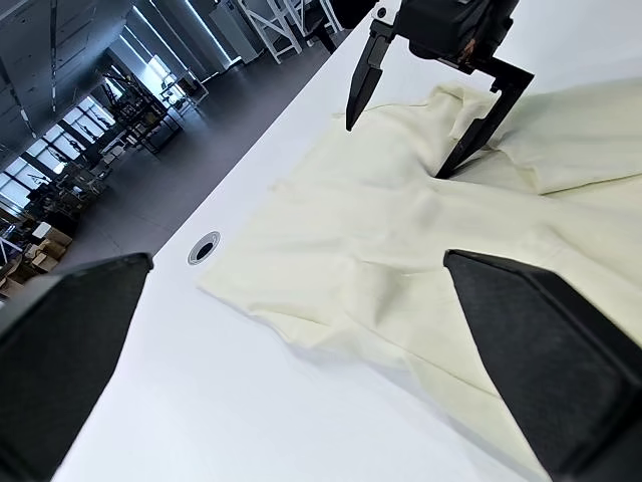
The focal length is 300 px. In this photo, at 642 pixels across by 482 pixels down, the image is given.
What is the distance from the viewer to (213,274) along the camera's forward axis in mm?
366

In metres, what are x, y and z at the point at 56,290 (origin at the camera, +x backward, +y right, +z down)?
(-0.059, -0.051, 0.007)

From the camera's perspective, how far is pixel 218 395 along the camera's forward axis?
245 millimetres

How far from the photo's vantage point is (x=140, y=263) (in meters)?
0.09

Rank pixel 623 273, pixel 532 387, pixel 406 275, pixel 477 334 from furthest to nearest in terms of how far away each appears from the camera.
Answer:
pixel 406 275 > pixel 623 273 > pixel 477 334 > pixel 532 387

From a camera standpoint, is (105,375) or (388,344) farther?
(388,344)

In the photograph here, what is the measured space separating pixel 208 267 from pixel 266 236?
9.0 centimetres

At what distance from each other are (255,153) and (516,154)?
42.4 centimetres

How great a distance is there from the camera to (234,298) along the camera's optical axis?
0.31 meters

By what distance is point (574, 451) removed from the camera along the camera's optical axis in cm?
5.1

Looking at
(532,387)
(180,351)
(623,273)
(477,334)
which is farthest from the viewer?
(180,351)

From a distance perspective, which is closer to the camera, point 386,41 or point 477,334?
point 477,334

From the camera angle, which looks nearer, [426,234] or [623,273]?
[623,273]

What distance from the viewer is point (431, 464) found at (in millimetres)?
146

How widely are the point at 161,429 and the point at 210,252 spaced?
0.22 meters

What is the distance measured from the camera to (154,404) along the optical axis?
0.28 metres

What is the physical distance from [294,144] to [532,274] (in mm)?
462

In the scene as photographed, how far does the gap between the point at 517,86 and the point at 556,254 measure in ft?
0.45

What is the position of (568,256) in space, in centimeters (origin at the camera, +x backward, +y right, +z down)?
(-16.4, 13.5, 0.2)

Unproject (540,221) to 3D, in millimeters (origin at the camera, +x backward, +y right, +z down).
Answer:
(-189, 138, -20)

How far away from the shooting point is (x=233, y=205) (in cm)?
46.3

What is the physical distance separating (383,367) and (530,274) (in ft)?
0.45

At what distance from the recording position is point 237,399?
9.13 inches
